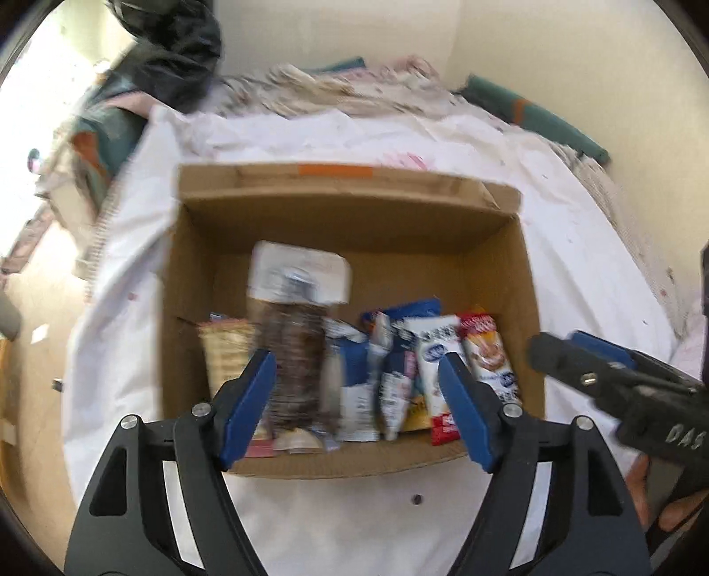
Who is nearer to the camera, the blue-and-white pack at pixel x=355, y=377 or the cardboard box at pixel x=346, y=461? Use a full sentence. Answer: Of the blue-and-white pack at pixel x=355, y=377 and the cardboard box at pixel x=346, y=461, the lower depth value goes to the cardboard box.
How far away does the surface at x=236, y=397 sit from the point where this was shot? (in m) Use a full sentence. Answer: From the viewpoint of this photo, the surface at x=236, y=397 is 0.080 m away.
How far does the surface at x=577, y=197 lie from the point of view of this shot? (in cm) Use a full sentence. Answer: The estimated depth of the surface at x=577, y=197 from the camera is 51.8 cm.
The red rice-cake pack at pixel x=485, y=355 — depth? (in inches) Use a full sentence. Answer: The estimated depth of the red rice-cake pack at pixel x=485, y=355 from the camera is 8.2 in.
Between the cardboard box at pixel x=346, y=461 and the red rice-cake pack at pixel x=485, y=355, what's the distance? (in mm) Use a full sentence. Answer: As the crow flies, the cardboard box at pixel x=346, y=461 to the red rice-cake pack at pixel x=485, y=355 is 140 mm.
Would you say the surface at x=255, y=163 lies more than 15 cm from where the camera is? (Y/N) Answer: Y
